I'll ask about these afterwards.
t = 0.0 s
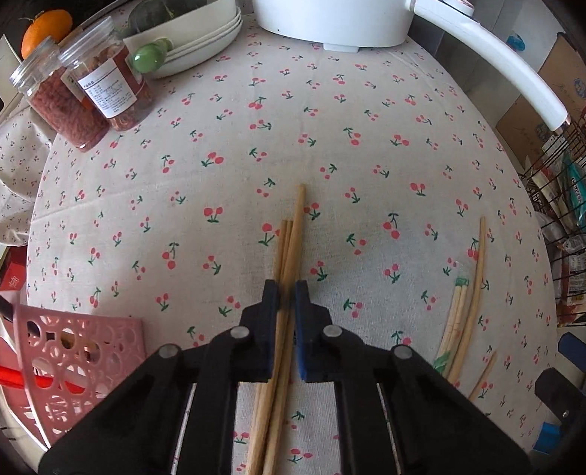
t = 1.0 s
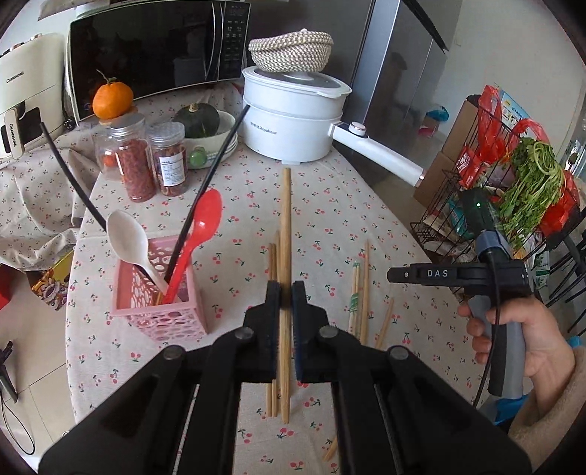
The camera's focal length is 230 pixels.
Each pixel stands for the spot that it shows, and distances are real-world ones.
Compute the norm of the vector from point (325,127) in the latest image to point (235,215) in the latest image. around 0.252 m
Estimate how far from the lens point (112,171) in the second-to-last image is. around 0.159 m
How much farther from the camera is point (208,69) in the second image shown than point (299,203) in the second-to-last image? 0.291 m
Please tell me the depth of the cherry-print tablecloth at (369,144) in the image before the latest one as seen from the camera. around 0.163 m
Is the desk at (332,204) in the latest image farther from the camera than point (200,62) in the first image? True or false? true
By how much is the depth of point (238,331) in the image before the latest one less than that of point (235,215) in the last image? 0.283 m
